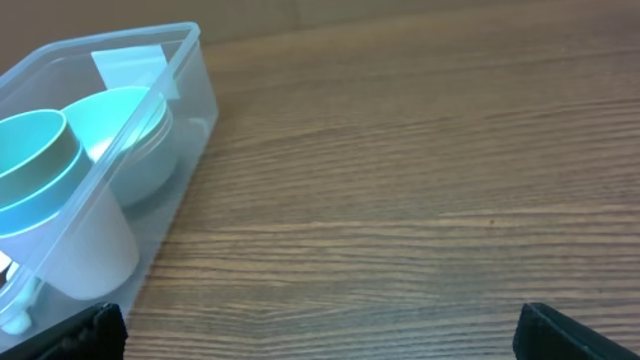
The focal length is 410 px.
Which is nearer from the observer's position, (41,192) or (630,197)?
(41,192)

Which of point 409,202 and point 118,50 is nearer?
point 409,202

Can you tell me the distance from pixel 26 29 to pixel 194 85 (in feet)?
1.440

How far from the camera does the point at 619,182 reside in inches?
11.63

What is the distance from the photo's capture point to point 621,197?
0.938 ft

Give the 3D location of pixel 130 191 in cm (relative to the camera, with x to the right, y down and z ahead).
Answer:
(-13.4, 0.8, 28.9)

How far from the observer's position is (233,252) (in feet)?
1.010

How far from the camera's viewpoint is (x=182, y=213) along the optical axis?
1.150 ft

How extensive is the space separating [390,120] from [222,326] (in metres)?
0.240

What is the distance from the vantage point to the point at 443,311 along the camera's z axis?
0.247 metres

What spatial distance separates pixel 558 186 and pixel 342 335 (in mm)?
192

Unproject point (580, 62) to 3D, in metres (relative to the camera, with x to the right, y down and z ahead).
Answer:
(0.263, -0.118, 0.414)

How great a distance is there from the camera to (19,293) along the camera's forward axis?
18.5 centimetres

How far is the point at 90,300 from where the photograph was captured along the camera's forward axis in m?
0.257

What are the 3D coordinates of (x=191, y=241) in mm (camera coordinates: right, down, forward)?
(-102, 48, 324)

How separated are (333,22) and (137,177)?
0.394 m

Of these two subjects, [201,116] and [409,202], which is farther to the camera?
[201,116]

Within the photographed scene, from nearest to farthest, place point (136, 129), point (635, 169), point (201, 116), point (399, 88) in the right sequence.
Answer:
1. point (136, 129)
2. point (635, 169)
3. point (201, 116)
4. point (399, 88)

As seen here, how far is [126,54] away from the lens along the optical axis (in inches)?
16.53

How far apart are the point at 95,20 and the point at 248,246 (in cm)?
49.6

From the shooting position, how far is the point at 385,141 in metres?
0.374

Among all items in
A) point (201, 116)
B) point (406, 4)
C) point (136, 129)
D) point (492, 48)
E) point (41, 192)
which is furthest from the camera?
point (406, 4)

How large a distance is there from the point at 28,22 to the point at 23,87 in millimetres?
308
